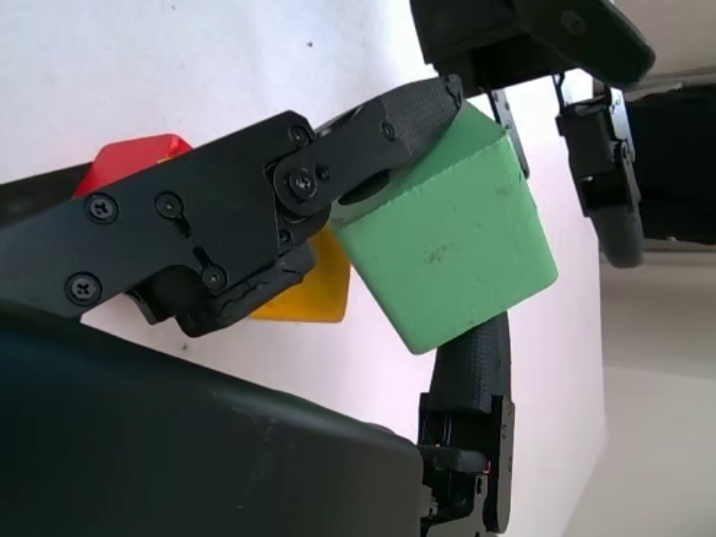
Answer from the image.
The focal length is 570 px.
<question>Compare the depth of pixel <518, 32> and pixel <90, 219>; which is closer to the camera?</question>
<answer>pixel <90, 219></answer>
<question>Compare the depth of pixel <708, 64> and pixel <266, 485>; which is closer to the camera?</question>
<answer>pixel <266, 485></answer>
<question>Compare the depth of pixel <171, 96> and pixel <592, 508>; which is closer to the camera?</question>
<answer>pixel <171, 96></answer>
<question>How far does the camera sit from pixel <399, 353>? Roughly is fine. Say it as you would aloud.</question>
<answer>four hundred four millimetres</answer>
